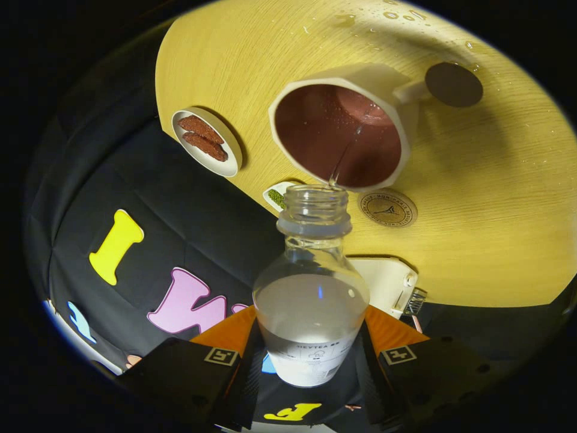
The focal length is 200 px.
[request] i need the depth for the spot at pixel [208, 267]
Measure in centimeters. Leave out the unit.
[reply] 59.7
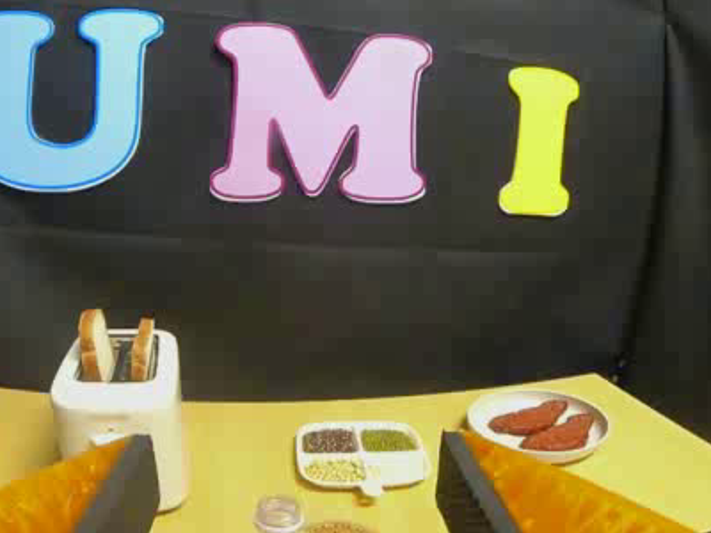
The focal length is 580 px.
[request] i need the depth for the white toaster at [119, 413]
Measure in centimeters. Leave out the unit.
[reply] 46.6
